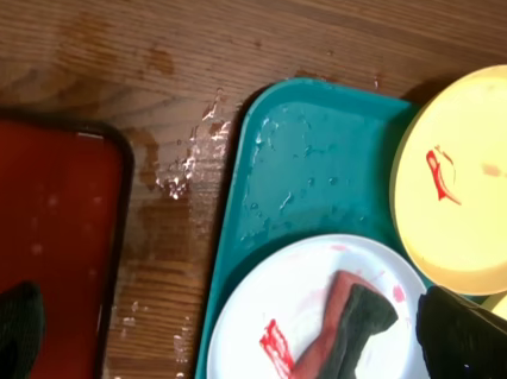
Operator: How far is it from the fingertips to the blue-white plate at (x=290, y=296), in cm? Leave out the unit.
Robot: 22.1
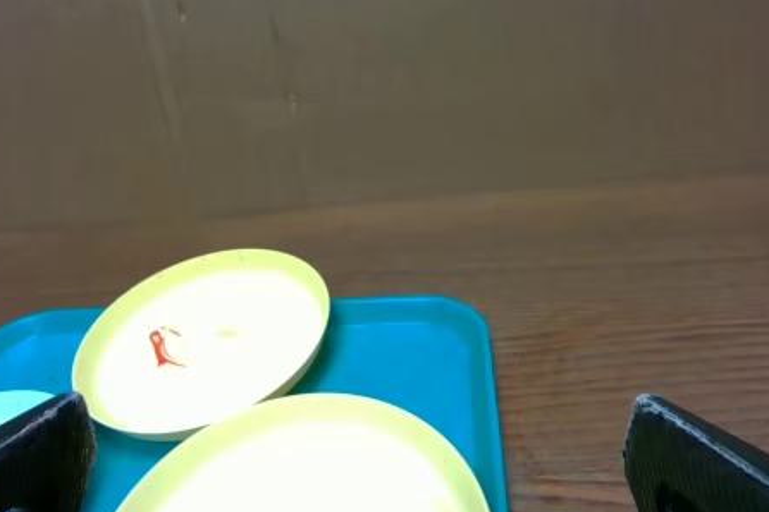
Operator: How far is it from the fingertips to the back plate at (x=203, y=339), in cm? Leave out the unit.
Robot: 35.3
